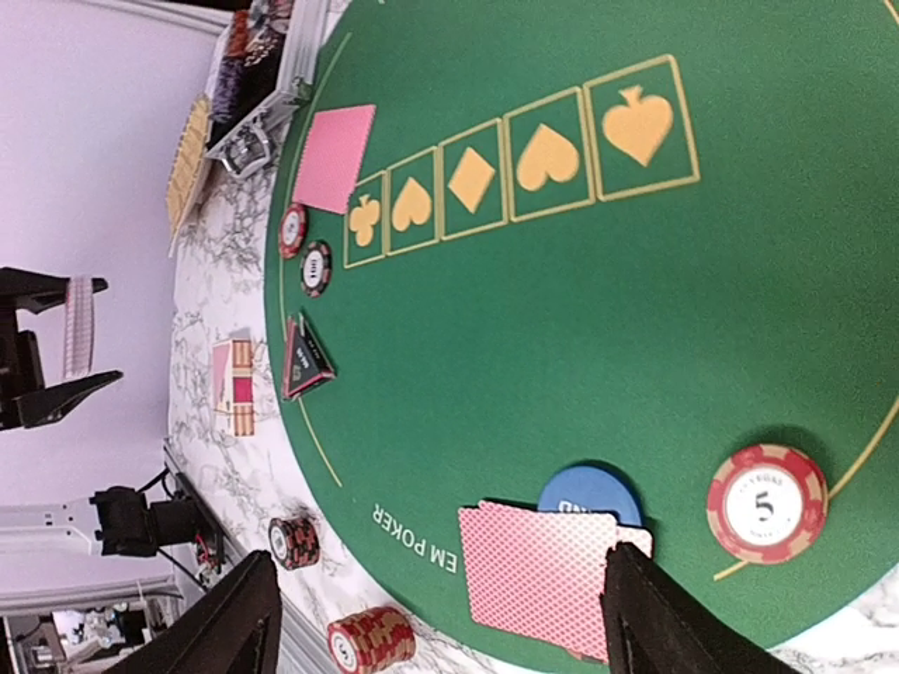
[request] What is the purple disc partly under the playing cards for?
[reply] That disc is blue, not purple; it looks like a blind marker.
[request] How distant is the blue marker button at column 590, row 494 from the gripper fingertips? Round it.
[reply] 10 cm.
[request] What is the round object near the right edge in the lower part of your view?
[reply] It is a red and white poker chip marked with a 5.
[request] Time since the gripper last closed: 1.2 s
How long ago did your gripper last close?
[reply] 1.2 s ago
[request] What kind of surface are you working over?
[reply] You are over a green poker mat laid on a white marble-patterned tabletop.
